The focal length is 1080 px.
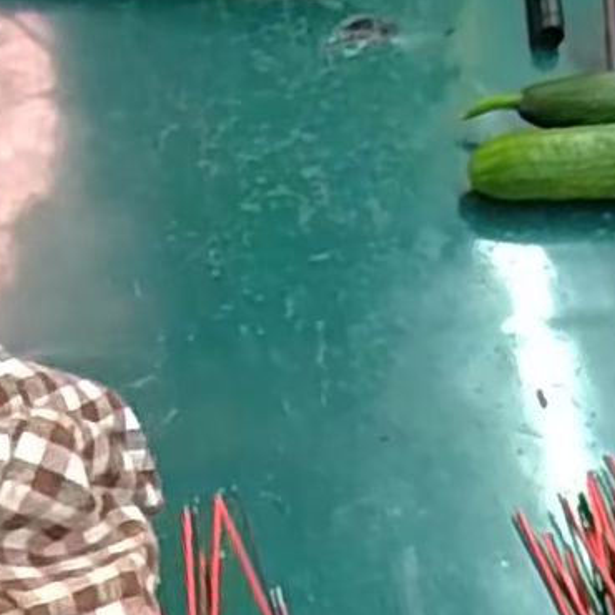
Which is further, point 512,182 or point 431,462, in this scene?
point 512,182

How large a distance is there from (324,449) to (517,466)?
0.222 feet

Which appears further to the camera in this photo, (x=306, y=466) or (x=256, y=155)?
(x=256, y=155)

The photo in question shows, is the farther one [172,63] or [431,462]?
[172,63]

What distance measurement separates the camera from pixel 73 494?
24.5cm

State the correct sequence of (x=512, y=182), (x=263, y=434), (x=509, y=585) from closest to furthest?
1. (x=509, y=585)
2. (x=263, y=434)
3. (x=512, y=182)

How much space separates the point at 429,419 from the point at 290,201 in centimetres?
12.0

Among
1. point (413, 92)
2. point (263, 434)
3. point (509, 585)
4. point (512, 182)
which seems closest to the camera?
point (509, 585)

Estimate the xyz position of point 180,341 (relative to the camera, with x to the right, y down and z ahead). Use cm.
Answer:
(-4.6, 1.3, 40.5)

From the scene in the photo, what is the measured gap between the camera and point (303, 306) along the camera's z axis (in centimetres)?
41.8

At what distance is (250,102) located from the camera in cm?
49.6

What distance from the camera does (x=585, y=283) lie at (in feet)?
1.41

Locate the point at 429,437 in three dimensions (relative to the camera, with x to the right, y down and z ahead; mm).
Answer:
(44, 47, 380)

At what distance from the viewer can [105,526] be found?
26.6 cm

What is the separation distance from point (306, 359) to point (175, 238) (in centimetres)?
7.9

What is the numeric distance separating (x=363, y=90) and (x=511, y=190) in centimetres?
9.5

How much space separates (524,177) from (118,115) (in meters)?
0.18

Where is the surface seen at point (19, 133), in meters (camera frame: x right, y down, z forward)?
(-0.121, -0.072, 0.475)

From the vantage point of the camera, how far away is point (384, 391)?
39.3 cm

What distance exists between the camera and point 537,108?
466 mm

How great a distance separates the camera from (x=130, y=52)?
1.689 ft

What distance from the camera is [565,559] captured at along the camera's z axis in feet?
1.14

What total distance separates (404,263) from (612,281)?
8.4 centimetres
